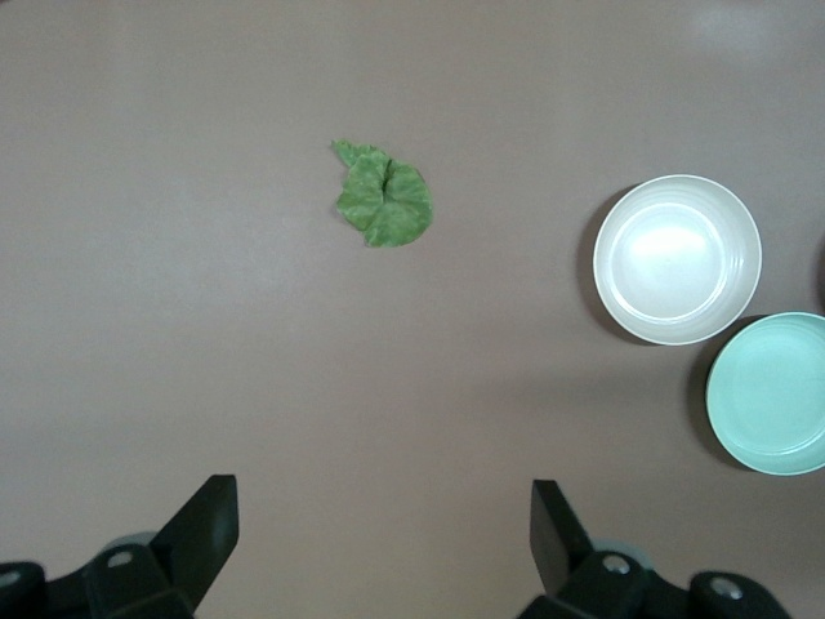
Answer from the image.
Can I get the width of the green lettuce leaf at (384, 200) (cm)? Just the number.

10.3

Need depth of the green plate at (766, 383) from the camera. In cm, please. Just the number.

61.0

